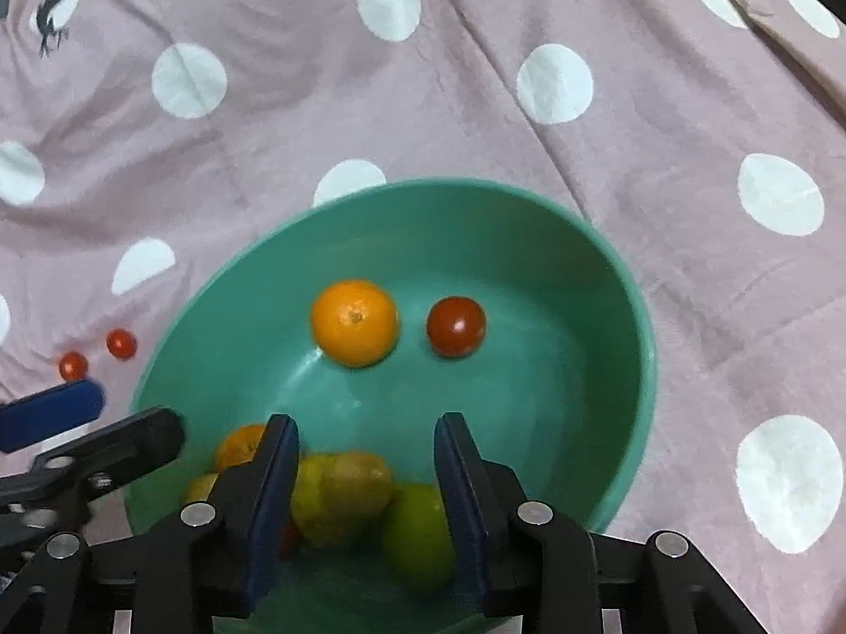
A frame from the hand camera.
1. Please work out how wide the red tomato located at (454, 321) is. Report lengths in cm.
2.9
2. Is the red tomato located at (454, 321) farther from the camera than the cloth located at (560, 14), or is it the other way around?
cloth
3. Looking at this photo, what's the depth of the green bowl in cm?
19.7
